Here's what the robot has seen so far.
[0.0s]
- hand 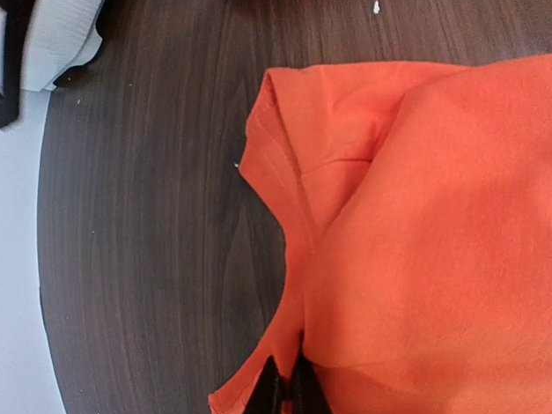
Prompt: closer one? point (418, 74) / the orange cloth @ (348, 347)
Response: The orange cloth @ (348, 347).

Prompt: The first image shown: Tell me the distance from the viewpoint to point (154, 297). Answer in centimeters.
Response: About 20.8 cm.

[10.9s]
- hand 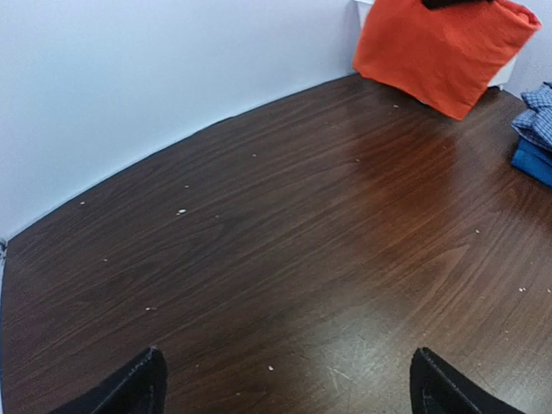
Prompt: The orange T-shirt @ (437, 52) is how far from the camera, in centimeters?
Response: About 29.9 cm.

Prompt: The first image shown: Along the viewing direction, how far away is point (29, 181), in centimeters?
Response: About 38.7 cm.

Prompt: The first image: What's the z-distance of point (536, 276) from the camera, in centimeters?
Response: About 7.3 cm.

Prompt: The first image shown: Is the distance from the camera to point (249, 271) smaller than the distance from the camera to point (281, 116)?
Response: No.

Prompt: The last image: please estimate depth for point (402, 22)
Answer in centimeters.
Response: About 30.0 cm.

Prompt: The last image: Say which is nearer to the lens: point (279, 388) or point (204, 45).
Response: Point (279, 388).

